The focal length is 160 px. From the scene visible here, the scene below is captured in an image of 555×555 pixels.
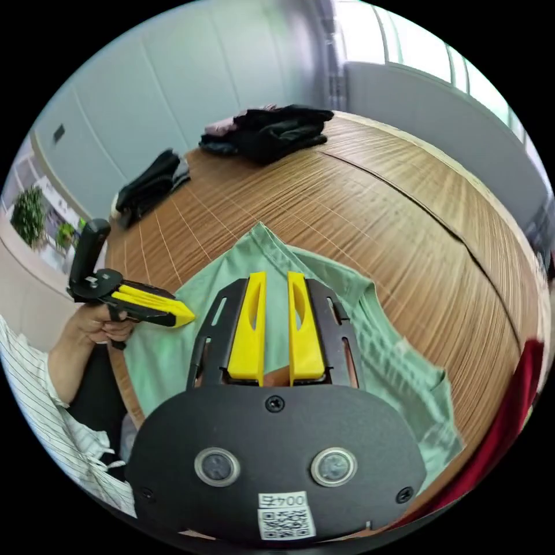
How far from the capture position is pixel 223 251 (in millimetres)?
339

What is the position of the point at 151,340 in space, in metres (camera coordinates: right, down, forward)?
(-0.263, 0.119, 0.258)

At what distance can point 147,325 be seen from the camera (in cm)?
27.5

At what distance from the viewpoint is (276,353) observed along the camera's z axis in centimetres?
23.3

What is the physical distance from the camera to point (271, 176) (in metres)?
0.445

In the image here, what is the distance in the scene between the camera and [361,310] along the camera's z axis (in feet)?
0.808

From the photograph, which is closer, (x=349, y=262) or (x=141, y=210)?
(x=349, y=262)

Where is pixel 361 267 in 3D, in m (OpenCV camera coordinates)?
(0.160, -0.029, 0.283)

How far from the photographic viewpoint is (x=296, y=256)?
29.7cm

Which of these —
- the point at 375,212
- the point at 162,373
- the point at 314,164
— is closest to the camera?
the point at 162,373

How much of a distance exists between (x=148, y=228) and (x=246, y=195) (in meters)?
0.378

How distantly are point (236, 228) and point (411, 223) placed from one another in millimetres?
450

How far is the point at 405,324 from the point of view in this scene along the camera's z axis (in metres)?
0.228

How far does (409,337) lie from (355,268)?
0.166 meters

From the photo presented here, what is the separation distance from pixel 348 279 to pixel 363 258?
0.072 metres

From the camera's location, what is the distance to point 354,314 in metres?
0.243

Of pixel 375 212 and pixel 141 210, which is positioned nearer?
pixel 375 212

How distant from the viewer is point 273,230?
346 mm

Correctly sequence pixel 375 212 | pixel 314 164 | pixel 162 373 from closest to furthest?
pixel 162 373 < pixel 375 212 < pixel 314 164

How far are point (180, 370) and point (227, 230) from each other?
1.047 feet

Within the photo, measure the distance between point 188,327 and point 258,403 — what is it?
0.274 m

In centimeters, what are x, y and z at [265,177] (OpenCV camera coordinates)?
(-3.8, -33.3, 44.7)
